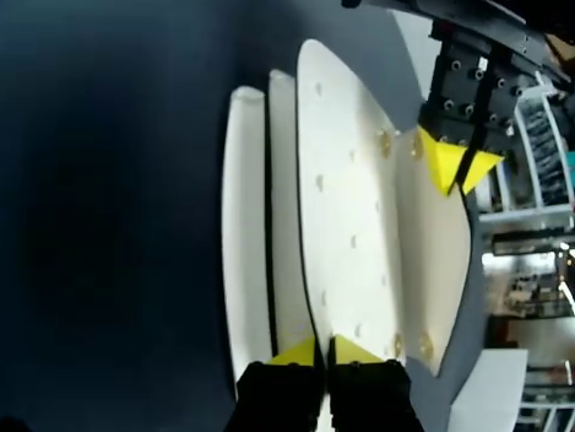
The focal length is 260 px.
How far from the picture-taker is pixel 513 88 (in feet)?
0.30

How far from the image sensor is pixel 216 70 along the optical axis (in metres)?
0.15

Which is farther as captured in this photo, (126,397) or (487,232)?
(487,232)

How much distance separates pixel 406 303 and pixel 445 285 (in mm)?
38

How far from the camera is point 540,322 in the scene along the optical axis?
84.02 inches

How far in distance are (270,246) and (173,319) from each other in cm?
6.8

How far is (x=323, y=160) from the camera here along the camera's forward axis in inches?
4.73

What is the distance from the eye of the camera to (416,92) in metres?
0.37

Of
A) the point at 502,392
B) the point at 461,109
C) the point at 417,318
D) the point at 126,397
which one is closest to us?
the point at 126,397

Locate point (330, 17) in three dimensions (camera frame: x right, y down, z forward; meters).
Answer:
(0.041, -0.242, 0.246)

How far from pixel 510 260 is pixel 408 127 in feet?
12.62

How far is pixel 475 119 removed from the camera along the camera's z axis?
11.4cm

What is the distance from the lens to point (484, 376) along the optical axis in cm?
37.6

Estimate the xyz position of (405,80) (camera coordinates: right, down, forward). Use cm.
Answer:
(17.9, -22.4, 34.7)

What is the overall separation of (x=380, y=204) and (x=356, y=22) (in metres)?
0.30

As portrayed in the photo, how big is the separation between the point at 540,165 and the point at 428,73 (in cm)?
224.5

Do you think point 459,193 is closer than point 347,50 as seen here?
Yes

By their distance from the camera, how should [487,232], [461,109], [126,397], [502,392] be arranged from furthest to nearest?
[487,232] → [502,392] → [461,109] → [126,397]

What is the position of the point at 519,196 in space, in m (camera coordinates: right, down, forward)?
(2.187, -0.246, 1.754)

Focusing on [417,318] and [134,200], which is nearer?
[134,200]

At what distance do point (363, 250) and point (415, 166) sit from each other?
83mm

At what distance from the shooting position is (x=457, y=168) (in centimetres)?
13.4

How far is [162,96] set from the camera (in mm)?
125
